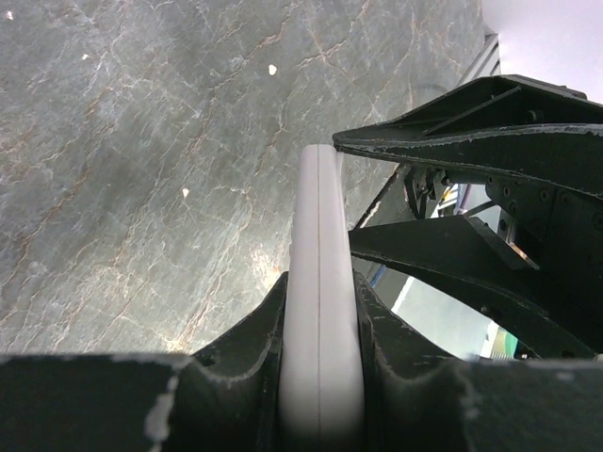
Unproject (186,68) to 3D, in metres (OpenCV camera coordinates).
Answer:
(-0.057, -0.079, 0.206)

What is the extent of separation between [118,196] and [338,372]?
0.148 meters

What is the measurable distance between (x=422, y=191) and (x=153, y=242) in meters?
0.312

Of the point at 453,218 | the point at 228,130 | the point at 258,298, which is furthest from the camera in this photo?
the point at 258,298

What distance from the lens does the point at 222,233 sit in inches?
9.33

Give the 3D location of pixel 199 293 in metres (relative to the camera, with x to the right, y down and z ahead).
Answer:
(-0.056, 0.037, 0.228)

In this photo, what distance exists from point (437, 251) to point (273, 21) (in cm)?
17.2

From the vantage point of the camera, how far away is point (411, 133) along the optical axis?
0.166 meters

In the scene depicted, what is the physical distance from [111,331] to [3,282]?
0.050 meters

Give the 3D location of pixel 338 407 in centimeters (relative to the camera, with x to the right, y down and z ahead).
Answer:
(0.7, 3.3, 7.2)

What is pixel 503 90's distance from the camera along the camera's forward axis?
0.170 m

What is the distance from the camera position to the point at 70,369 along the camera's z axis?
0.117ft

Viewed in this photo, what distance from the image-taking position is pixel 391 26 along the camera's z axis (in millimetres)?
364

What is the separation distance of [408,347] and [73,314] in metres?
0.154

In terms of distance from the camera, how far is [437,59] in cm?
45.8

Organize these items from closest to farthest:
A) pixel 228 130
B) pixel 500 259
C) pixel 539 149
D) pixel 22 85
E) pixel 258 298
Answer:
pixel 539 149, pixel 22 85, pixel 500 259, pixel 228 130, pixel 258 298

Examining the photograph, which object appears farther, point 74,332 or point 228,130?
point 228,130

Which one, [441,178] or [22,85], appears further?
[441,178]

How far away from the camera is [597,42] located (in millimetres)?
568

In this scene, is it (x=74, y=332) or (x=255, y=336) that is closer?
(x=255, y=336)

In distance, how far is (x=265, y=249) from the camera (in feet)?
0.874

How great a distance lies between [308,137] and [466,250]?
0.147 metres

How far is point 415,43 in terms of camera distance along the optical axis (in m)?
0.408
